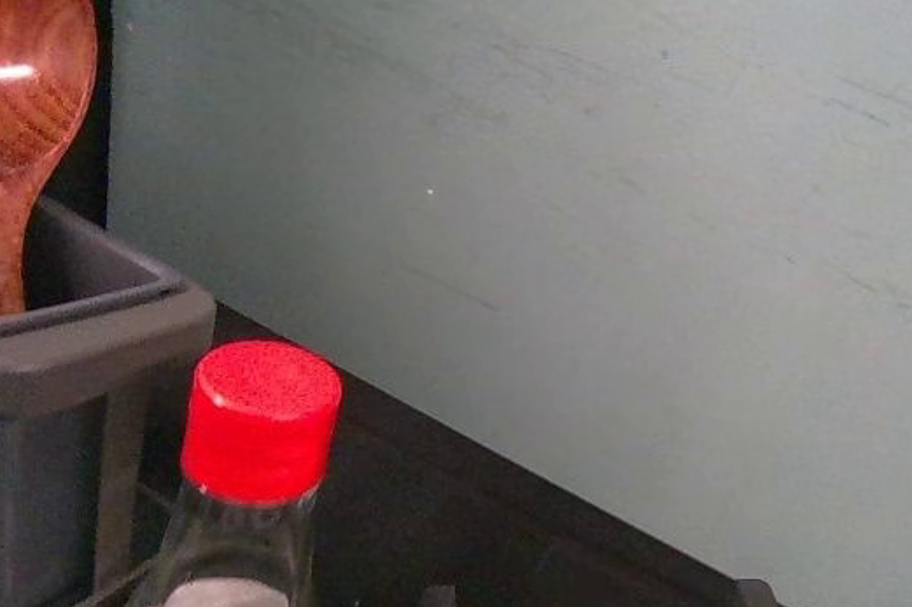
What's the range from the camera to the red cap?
13.2 cm.

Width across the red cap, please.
2.7 cm.

